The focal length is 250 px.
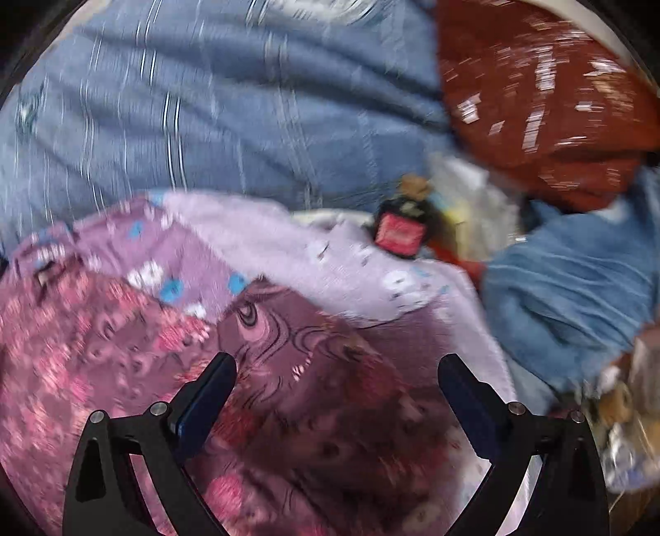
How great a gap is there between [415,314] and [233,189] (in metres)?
0.221

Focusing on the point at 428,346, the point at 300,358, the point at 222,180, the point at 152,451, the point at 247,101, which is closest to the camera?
the point at 152,451

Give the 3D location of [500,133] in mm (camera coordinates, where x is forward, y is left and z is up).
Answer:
(178, -164, 146)

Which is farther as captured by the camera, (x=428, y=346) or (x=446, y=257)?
(x=446, y=257)

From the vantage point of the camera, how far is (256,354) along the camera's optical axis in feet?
0.373

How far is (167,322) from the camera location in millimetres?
160

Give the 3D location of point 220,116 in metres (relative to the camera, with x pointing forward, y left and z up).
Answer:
(0.202, 0.118, 0.171)

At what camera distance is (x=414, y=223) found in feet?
0.796

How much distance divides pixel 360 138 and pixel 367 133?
10 millimetres

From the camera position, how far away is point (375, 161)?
0.256 meters

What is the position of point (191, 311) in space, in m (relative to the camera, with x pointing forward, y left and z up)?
(0.167, 0.107, -0.023)

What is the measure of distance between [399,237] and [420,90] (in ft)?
0.576

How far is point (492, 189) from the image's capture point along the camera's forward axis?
0.575 ft

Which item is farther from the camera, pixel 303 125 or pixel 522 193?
pixel 303 125

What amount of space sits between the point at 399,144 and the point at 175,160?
0.821ft

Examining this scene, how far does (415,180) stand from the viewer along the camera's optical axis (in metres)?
0.247

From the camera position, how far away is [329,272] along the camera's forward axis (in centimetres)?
18.5

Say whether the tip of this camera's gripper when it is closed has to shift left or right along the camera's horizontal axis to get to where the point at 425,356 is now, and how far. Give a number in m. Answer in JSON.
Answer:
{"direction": "right", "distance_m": 0.057}

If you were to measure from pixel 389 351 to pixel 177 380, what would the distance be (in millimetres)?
139

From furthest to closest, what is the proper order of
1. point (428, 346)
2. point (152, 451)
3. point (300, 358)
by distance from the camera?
point (428, 346) > point (300, 358) > point (152, 451)

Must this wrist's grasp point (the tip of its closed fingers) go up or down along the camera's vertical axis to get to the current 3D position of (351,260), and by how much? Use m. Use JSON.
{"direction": "up", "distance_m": 0.052}

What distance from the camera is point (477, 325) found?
0.562 ft

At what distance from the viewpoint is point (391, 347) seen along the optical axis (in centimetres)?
15.5

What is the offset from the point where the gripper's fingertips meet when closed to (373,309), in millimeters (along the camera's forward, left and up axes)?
(41, -26, 18)

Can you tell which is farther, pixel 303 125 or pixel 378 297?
pixel 303 125

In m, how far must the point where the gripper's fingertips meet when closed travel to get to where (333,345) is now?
0.019

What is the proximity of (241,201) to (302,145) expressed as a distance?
0.089m
